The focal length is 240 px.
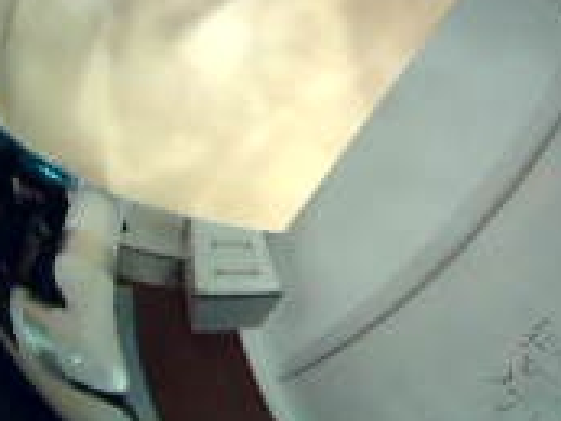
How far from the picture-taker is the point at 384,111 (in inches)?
32.31

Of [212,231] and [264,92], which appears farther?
[212,231]

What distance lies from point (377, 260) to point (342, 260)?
0.177 meters

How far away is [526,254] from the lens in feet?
1.446

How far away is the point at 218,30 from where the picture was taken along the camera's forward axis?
22.9cm

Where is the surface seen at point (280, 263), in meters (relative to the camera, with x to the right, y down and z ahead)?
(-0.007, 0.282, 1.385)

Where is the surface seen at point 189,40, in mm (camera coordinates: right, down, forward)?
(-116, -171, 233)

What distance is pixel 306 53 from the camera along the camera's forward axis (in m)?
0.262

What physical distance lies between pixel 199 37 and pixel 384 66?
0.851ft

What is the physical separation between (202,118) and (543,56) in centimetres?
85.6

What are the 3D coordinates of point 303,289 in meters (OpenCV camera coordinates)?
(0.089, 0.376, 1.218)

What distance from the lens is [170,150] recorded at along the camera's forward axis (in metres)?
0.338

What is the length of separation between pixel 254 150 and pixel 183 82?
0.453ft

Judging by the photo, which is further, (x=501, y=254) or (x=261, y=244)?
(x=261, y=244)

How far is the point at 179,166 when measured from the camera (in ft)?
1.186

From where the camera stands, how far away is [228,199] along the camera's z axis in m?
0.428

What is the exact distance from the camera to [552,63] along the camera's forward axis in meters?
0.289

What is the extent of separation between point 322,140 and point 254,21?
20.9cm

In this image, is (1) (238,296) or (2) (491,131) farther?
(1) (238,296)

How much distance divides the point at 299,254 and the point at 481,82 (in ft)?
3.501

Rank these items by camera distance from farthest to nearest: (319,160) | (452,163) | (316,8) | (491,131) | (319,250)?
(319,250) → (452,163) → (491,131) → (319,160) → (316,8)

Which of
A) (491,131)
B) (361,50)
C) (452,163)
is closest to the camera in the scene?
(361,50)

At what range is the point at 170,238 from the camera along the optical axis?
1721 mm
